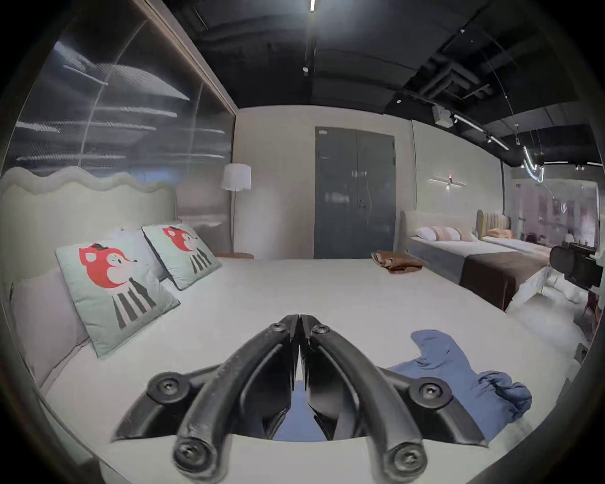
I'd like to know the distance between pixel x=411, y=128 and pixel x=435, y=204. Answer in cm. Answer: 156.3 cm
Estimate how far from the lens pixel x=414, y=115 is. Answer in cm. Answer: 256.7 cm
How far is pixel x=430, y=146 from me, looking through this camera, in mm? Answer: 2647 mm
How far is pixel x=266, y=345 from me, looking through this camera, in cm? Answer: 7.3 cm
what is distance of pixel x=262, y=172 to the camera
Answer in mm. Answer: 2721 mm
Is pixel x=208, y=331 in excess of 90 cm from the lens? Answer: nope
